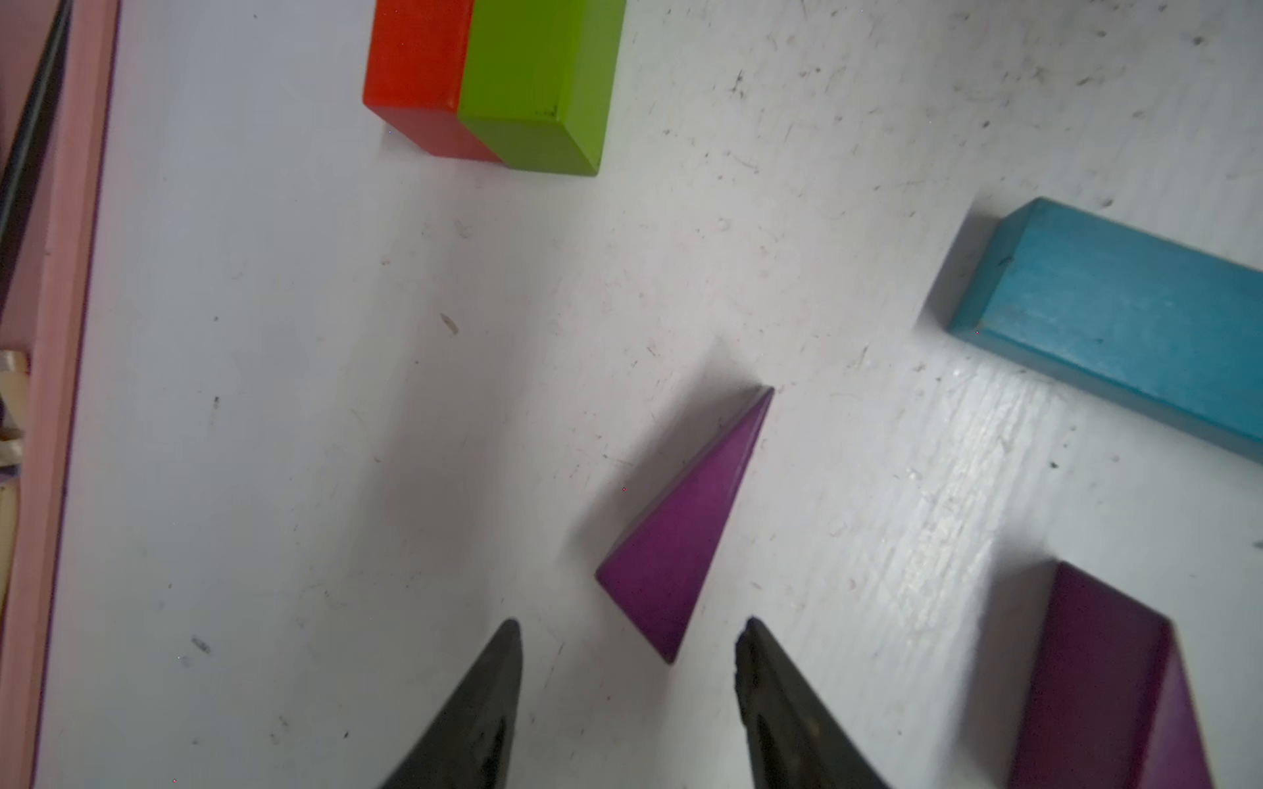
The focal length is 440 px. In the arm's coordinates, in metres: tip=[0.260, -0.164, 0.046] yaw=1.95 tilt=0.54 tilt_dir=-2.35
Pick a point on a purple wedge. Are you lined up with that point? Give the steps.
Purple wedge: pixel (683, 525)
Going straight down, the gripper lands at: (637, 618)
Gap right in the picture ≈ 0.011 m
Gap up in the picture ≈ 0.022 m
Picture right, in the arm's axes = (cos(yaw), sin(yaw)) = (cos(1.95), sin(1.95)) = (-0.370, 0.929)
Picture up, in the arm's axes = (-sin(yaw), cos(yaw)) = (-0.929, -0.370)
Move = gap right × picture right + gap up × picture up = 0.011 × (-0.370, 0.929) + 0.022 × (-0.929, -0.370) = (-0.025, 0.002) m
New position = tip + move = (0.260, -0.164) + (-0.025, 0.002) = (0.235, -0.162) m
Length of the move = √((-0.025)² + 0.002²) = 0.025 m
Lined up (within 0.02 m)? 0.025 ≥ 0.02, so no
